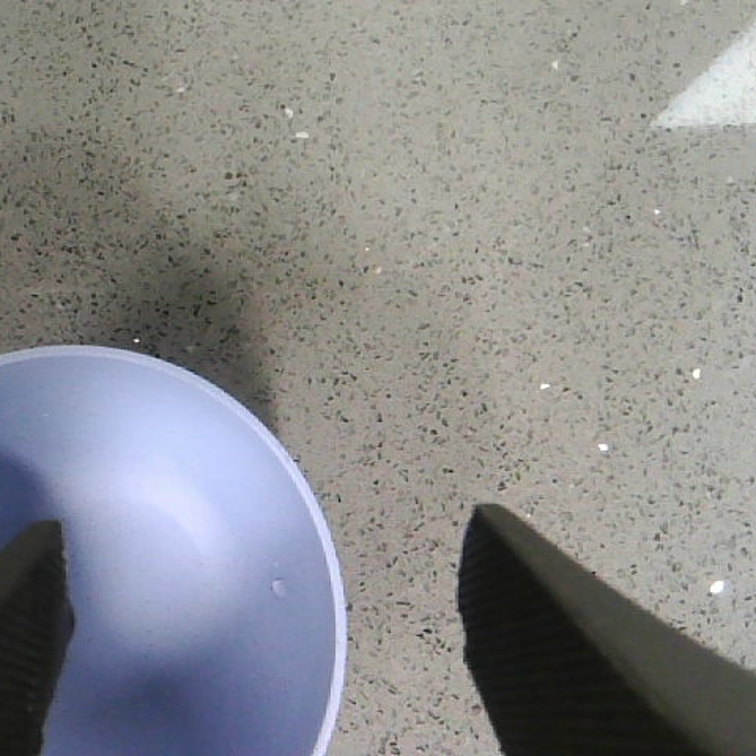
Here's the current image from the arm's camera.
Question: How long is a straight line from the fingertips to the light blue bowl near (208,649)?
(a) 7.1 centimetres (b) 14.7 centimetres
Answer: (b) 14.7 centimetres

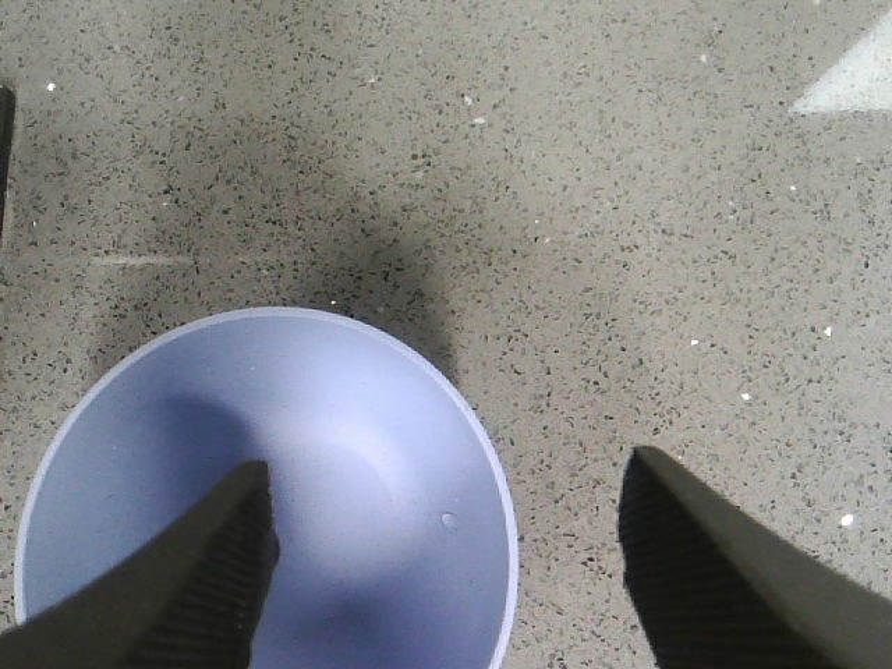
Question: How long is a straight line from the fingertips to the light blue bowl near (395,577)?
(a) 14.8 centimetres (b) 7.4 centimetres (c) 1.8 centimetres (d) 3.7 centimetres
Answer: (a) 14.8 centimetres

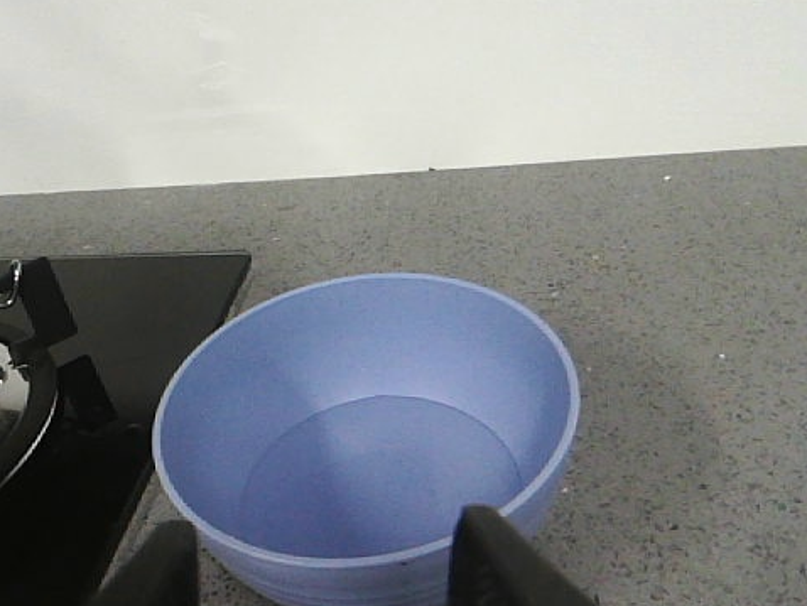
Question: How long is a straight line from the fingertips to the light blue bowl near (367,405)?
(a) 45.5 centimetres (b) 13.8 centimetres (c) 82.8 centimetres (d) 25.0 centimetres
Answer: (d) 25.0 centimetres

